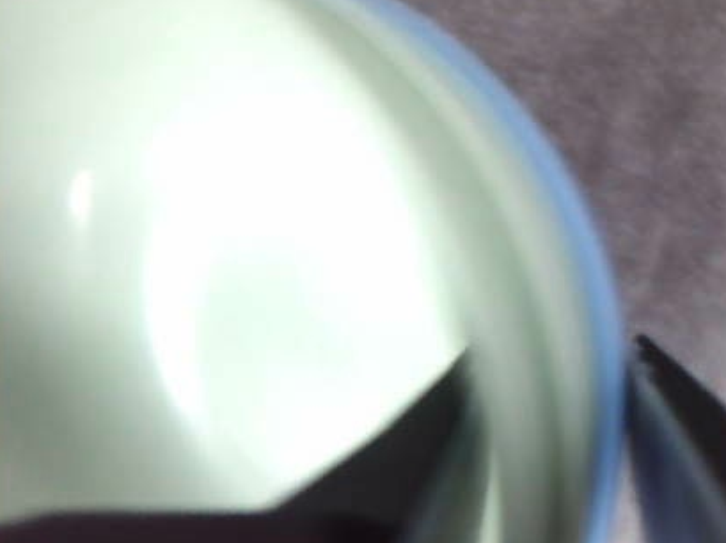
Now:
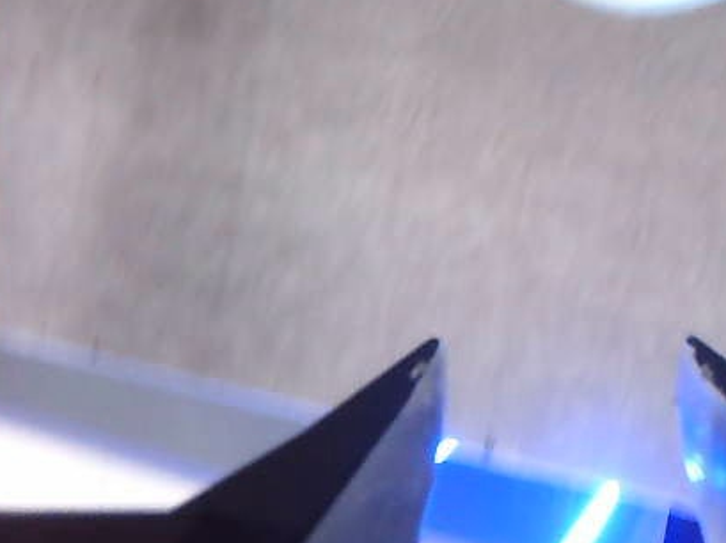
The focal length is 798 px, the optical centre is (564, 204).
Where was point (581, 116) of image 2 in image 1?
out of view
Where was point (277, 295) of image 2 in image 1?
out of view
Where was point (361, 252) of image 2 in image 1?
out of view
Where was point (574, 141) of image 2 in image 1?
out of view
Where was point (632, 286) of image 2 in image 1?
out of view
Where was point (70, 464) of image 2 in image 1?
out of view
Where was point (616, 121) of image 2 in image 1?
out of view
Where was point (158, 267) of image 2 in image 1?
out of view
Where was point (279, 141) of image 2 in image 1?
out of view
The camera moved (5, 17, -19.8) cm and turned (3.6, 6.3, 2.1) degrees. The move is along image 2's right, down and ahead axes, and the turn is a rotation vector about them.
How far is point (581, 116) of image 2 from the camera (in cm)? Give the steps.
Match in image 1: out of view, so can't triangulate
Depth by eye ≈ 34.8 cm
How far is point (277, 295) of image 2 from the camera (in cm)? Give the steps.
Match in image 1: out of view, so can't triangulate
Depth by eye ≈ 38.7 cm
